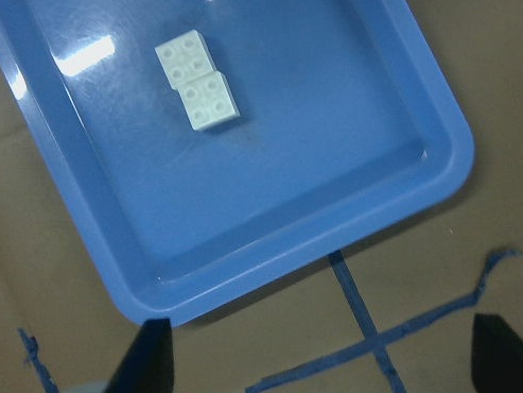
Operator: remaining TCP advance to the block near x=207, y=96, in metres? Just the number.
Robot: 0.191
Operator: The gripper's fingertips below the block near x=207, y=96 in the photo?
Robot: yes
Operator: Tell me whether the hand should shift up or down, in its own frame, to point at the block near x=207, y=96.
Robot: up
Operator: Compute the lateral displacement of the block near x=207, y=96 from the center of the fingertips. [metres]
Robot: 0.065 left
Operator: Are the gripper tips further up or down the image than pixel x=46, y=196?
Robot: down
